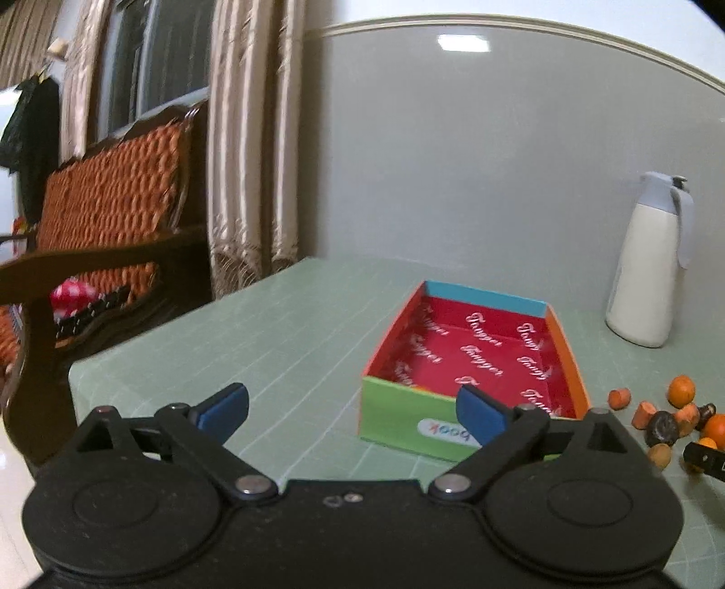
(1) Is there a colourful open box in view?
Solution: Yes.
(2) The spot at x=338, y=387 closer than 20 centimetres to the lens?
Solution: No.
(3) Find the wooden chair. Give the pixel, then the depth in centimetres. Not visible? Then just say "none".
Solution: x=104, y=218, 83.2 centimetres
